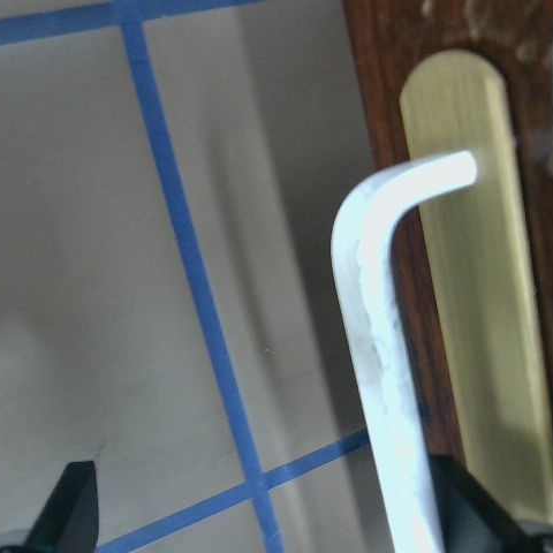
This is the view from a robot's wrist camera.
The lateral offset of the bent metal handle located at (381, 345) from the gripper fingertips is 2.8 centimeters right.
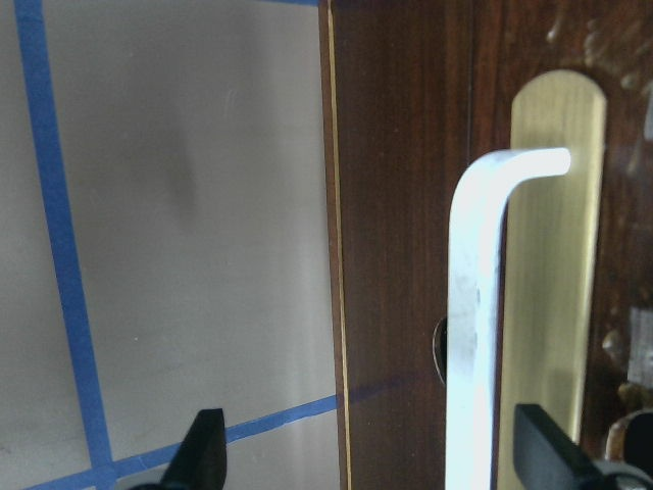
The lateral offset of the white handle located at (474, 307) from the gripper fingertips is 2.7 centimeters right.
